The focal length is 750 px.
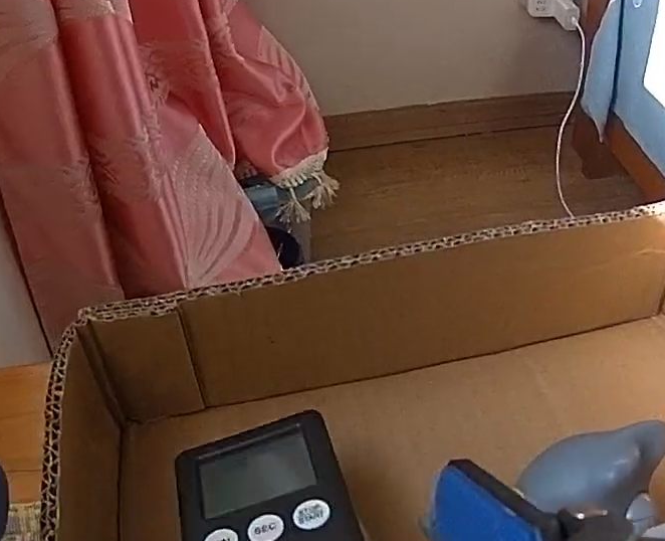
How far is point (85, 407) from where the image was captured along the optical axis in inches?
9.41

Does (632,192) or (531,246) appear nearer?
(531,246)

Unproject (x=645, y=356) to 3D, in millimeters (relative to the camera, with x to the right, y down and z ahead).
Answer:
(134, 35, 297)

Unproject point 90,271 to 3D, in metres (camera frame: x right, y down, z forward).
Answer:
(-0.264, 0.000, 0.792)

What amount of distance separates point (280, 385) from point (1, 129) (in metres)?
0.519

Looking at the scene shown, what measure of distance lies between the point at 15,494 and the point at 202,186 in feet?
2.211

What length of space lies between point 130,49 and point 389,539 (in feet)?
1.913

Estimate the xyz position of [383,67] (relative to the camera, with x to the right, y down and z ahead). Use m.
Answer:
(0.099, -0.369, 1.341)

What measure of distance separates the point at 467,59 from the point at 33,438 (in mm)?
1233

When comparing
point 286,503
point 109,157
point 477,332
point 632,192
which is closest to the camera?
point 286,503

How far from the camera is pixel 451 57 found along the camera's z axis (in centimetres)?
135.7

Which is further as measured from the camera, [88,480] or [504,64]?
[504,64]

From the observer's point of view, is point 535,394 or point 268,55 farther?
point 268,55

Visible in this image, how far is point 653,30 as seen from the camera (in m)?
1.028

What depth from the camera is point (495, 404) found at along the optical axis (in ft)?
0.933

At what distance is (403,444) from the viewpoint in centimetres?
27.3

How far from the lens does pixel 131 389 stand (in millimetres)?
268

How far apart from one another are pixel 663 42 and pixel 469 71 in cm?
44.5

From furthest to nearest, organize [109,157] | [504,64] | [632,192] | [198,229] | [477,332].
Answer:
1. [504,64]
2. [632,192]
3. [198,229]
4. [109,157]
5. [477,332]

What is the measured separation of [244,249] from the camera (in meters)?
0.961

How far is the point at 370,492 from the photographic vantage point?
25.8cm

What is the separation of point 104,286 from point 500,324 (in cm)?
60.9

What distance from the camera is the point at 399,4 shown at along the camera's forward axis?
4.158ft
